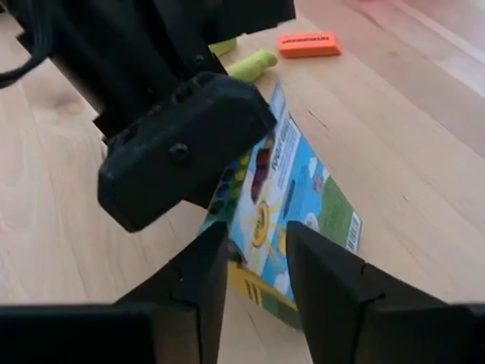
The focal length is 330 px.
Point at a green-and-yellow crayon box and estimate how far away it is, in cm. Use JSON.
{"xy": [278, 188], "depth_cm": 13.5}
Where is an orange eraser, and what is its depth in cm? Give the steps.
Position in the image: (307, 44)
Edge pixels: (278, 47), (337, 43)
Size in pixels = sqrt((337 - 278)^2 + (47 - 43)^2) = 59 px
Real size: about 5.3 cm
Distance = focal length * real size / size in pixels = 330 * 5.3 / 59 = 29.6 cm
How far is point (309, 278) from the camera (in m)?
0.08
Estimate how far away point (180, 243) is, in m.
0.22
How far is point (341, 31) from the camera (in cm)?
31.6
